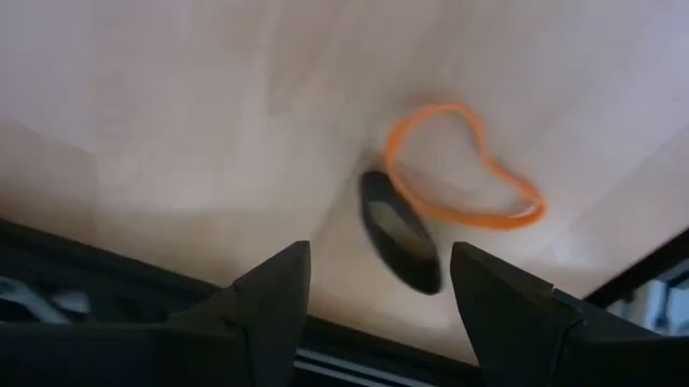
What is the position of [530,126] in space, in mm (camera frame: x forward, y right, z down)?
(127, 67, -26)

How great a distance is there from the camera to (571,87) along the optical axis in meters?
0.117

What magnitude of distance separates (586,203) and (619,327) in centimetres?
10.6

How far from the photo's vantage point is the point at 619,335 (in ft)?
0.180

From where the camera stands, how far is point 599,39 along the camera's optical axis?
0.354ft

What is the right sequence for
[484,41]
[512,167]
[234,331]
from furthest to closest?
[512,167], [484,41], [234,331]

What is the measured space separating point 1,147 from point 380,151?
0.154 m

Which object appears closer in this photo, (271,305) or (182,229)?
(271,305)

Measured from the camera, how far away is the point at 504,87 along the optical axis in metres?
0.118

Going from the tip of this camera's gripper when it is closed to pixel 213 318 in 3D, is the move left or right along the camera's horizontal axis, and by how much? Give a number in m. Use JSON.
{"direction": "left", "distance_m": 0.033}

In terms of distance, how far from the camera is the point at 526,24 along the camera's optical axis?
10.6 centimetres

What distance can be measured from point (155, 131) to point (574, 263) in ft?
0.650

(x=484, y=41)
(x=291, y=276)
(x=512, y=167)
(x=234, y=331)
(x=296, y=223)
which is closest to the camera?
(x=234, y=331)

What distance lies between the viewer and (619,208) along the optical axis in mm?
148

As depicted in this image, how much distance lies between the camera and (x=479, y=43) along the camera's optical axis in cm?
11.0

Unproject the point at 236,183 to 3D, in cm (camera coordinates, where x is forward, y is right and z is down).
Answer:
(14.7, -4.7, -0.6)

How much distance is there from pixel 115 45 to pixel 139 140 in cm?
3.6

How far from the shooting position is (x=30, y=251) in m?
0.158

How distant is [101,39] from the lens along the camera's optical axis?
11.4cm

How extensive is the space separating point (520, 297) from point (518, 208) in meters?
0.089

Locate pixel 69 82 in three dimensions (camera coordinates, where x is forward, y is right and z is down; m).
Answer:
(0.123, -0.099, -0.041)

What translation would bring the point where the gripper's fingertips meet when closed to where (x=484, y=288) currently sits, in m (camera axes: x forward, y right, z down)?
(-0.026, 0.023, 0.003)

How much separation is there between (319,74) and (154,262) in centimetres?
13.3

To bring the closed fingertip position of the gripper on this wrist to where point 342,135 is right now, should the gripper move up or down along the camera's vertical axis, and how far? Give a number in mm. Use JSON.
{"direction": "up", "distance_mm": 42}

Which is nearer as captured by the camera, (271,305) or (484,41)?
(271,305)

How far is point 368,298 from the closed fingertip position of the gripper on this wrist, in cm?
9.0

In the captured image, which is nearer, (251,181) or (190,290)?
(251,181)
